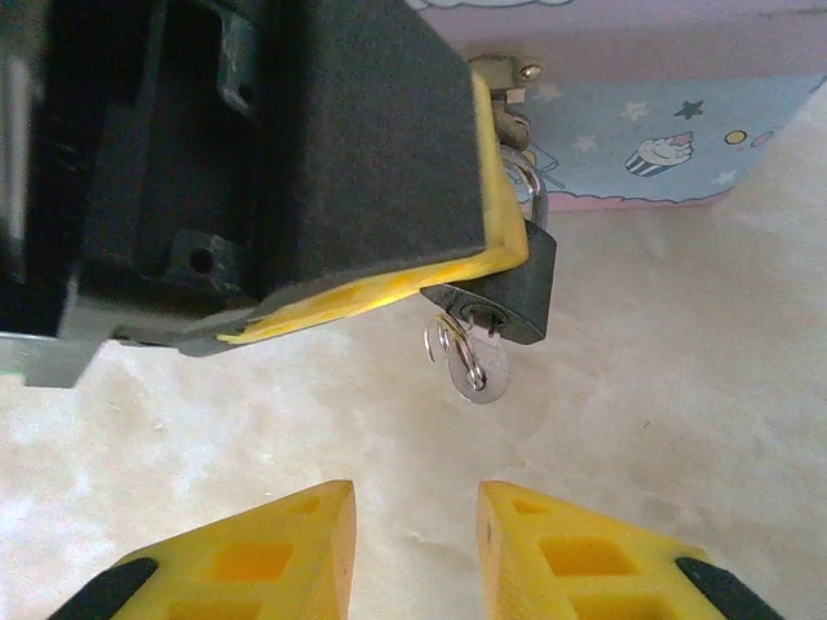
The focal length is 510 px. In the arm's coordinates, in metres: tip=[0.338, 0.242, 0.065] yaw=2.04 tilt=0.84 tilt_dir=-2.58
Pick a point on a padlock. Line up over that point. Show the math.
Padlock: pixel (516, 288)
Spot straight below the gripper: (437, 512)
Gap right in the picture ≈ 0.022 m
Gap up in the picture ≈ 0.044 m
Picture right, in the arm's axes = (cos(yaw), sin(yaw)) = (cos(2.04), sin(2.04)) = (-0.452, 0.892)
Picture up, in the arm's axes = (-sin(yaw), cos(yaw)) = (-0.892, -0.452)
Move = gap right * picture right + gap up * picture up = 0.022 * (-0.452, 0.892) + 0.044 * (-0.892, -0.452) = (-0.049, 0.000) m
New position = tip + move = (0.338, 0.242) + (-0.049, 0.000) = (0.289, 0.242) m
Distance to move = sqrt((-0.049)^2 + 0.000^2) = 0.049 m
Already lined up (within 0.02 m)? 0.049 >= 0.02, so no
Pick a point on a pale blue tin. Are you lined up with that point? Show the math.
Pale blue tin: pixel (672, 123)
Spot straight below the gripper: (437, 512)
Gap right in the picture ≈ 0.067 m
Gap up in the picture ≈ 0.092 m
Picture right, in the arm's axes = (cos(yaw), sin(yaw)) = (cos(2.04), sin(2.04)) = (-0.452, 0.892)
Picture up, in the arm's axes = (-sin(yaw), cos(yaw)) = (-0.892, -0.452)
Move = gap right * picture right + gap up * picture up = 0.067 * (-0.452, 0.892) + 0.092 * (-0.892, -0.452) = (-0.112, 0.018) m
New position = tip + move = (0.338, 0.242) + (-0.112, 0.018) = (0.226, 0.260) m
Distance to move = sqrt((-0.112)^2 + 0.018^2) = 0.113 m
Lined up (within 0.02 m)? 0.113 >= 0.02, so no
